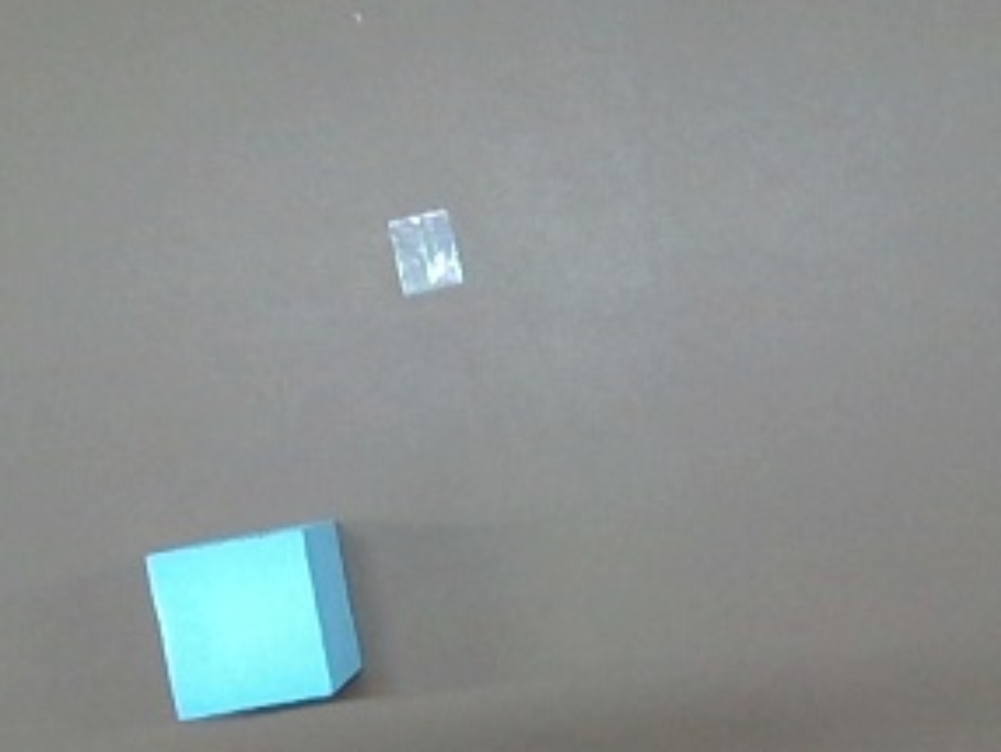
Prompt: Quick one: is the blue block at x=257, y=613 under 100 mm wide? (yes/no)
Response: Yes

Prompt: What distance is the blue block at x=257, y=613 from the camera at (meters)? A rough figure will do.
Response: 0.48 m

